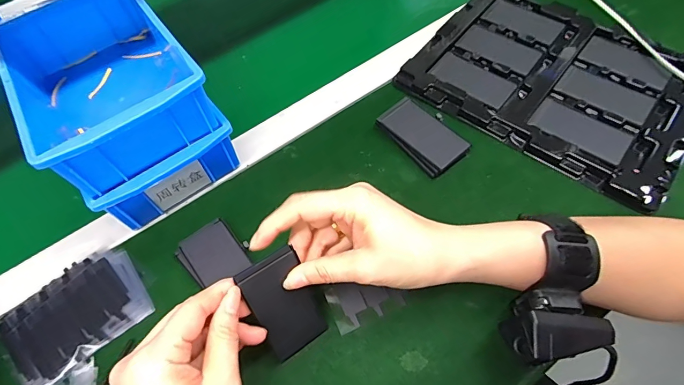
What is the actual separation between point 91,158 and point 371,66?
0.323 meters

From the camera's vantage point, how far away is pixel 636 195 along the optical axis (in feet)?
1.175

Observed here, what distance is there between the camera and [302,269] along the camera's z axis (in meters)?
0.268

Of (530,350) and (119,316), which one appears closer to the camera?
(530,350)

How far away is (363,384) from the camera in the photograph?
0.971ft

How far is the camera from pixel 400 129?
39.8cm

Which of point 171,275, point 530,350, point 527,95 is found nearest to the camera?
point 530,350

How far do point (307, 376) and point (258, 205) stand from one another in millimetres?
157

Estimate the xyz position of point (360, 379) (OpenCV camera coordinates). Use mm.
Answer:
(14, 142, 298)

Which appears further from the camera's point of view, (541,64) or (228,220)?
(541,64)

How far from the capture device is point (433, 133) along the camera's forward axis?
0.393m

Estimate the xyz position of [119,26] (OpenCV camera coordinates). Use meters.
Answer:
(-0.235, -0.176, 0.401)

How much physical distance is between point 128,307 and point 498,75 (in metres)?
0.442

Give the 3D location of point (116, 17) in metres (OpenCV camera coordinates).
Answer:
(-0.235, -0.182, 0.395)

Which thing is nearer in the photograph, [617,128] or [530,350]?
[530,350]

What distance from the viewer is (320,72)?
0.672m

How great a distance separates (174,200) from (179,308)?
16.6 cm

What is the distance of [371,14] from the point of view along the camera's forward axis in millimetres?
633

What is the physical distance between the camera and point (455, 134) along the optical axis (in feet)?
1.284

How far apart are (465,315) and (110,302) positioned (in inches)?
11.62

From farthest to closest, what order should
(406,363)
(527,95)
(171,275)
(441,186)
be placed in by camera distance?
1. (527,95)
2. (441,186)
3. (171,275)
4. (406,363)

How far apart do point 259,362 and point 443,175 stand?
0.234 m

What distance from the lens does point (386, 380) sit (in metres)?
0.297
